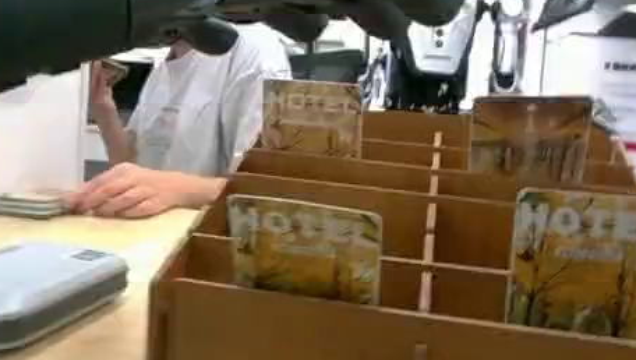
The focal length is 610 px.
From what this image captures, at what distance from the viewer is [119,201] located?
2.019 ft

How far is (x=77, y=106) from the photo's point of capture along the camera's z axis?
26.95 inches

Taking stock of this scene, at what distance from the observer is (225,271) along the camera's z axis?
239 mm

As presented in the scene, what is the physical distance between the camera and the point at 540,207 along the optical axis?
207mm

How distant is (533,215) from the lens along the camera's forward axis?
20.8cm
